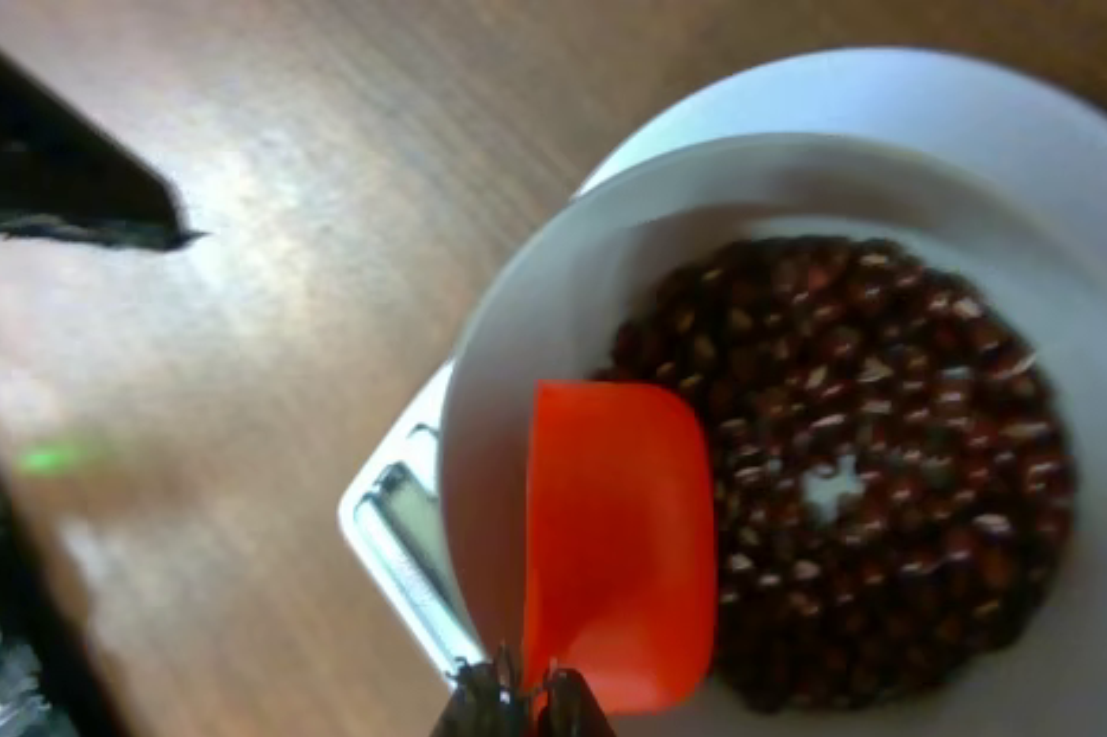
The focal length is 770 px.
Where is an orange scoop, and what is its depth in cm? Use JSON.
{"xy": [619, 617], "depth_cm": 11.7}
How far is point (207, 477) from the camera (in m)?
0.324
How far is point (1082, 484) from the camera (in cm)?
12.5
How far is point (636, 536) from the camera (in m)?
0.119
